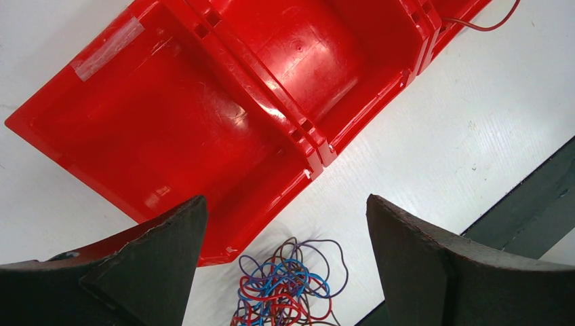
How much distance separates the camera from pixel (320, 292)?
13.3 inches from the camera.

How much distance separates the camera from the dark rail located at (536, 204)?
15.7 inches from the camera.

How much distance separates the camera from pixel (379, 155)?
12.5 inches from the camera.

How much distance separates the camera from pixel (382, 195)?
13.0 inches from the camera.

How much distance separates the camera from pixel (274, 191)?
10.0 inches from the camera.

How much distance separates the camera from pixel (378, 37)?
9.7 inches from the camera.

